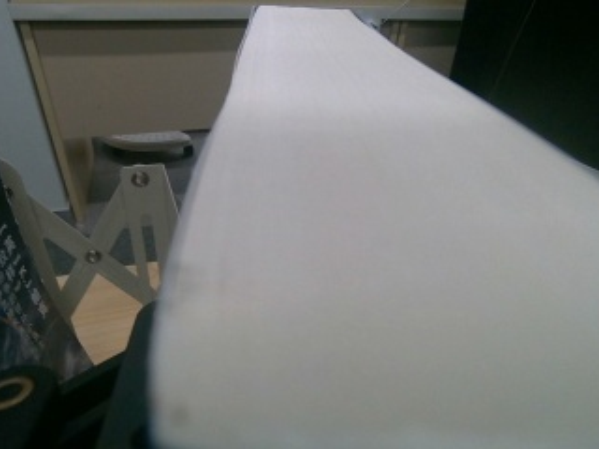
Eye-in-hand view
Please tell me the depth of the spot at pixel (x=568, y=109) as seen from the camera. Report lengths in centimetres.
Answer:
Depth: 133.4 centimetres.
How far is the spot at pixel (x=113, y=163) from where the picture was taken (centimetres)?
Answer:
Maybe 183.7 centimetres.
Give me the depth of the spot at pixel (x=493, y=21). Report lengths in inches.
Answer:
Looks like 48.0 inches.
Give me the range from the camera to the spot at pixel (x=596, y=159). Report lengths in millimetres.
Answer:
1273 millimetres from the camera.
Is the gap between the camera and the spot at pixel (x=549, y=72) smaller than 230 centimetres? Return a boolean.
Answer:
True
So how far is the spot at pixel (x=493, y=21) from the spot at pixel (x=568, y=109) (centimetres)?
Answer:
Around 38.0 centimetres.
